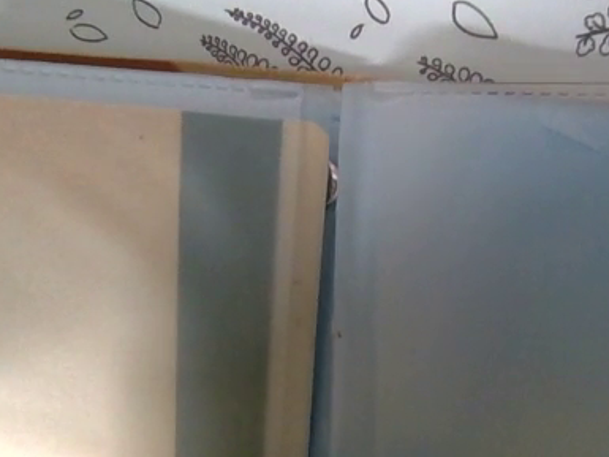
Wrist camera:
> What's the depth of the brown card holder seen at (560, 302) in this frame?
Somewhere near 79 millimeters.
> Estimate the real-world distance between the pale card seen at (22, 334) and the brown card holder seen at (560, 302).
I'd say 80 millimeters.
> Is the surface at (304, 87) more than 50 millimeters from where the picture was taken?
Yes
